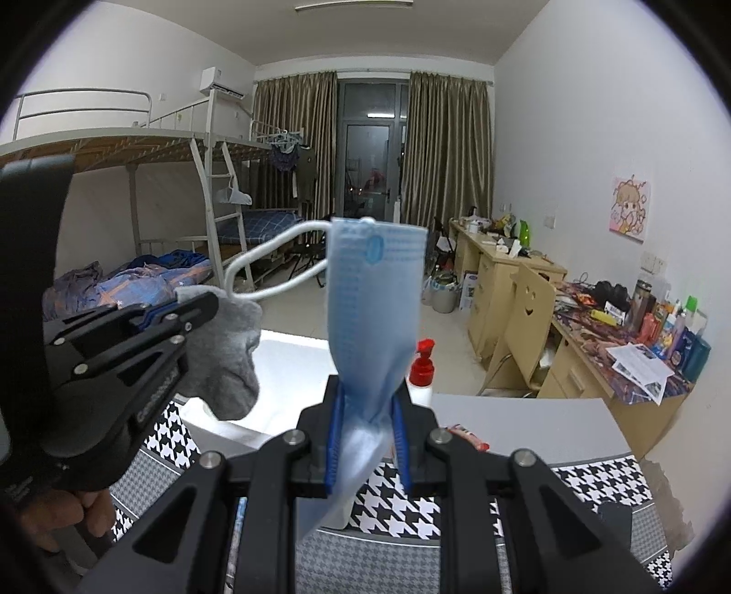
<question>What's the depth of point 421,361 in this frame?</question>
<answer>About 0.300 meters.</answer>
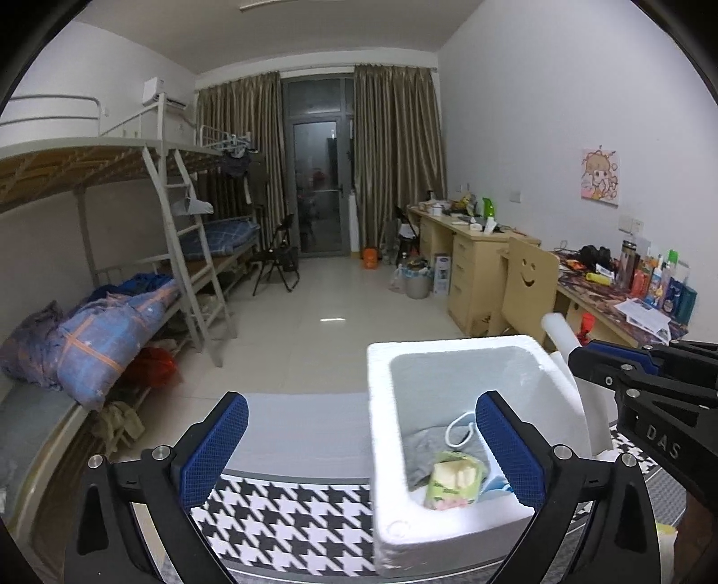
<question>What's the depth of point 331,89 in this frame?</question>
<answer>About 2.805 meters.</answer>
